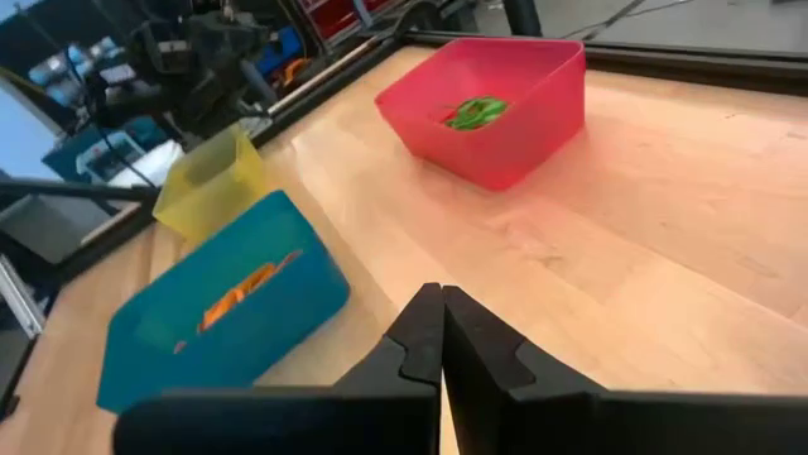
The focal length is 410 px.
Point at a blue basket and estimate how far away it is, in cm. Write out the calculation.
Location: (229, 354)
Opposite edges: (104, 408), (320, 243)
Size in pixels = sqrt((320 - 104)^2 + (408 - 243)^2) = 272 px
Real size ≈ 17.9 cm
Depth = focal length * real size / size in pixels = 410 * 17.9 / 272 = 27.0 cm
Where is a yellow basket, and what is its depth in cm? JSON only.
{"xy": [217, 183], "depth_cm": 49.5}
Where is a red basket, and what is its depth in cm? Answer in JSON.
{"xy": [525, 71], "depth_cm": 38.9}
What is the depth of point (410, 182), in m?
0.412
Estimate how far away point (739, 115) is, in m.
0.282
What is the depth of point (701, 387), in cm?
18.4
